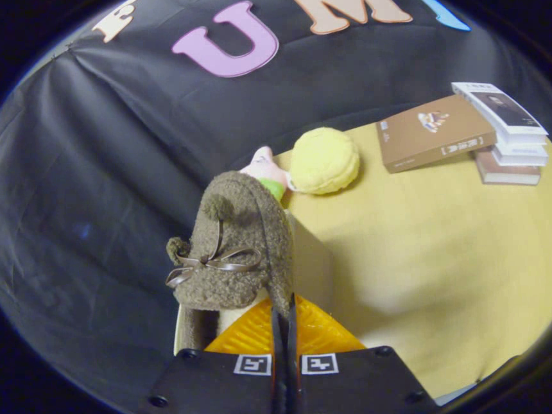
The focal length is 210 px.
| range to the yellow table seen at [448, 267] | 24.9 centimetres |
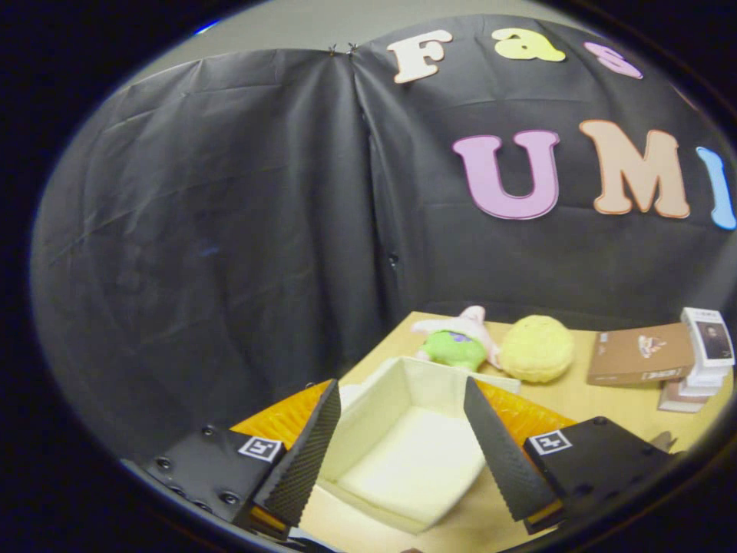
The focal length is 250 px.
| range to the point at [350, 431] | 29.9 centimetres |
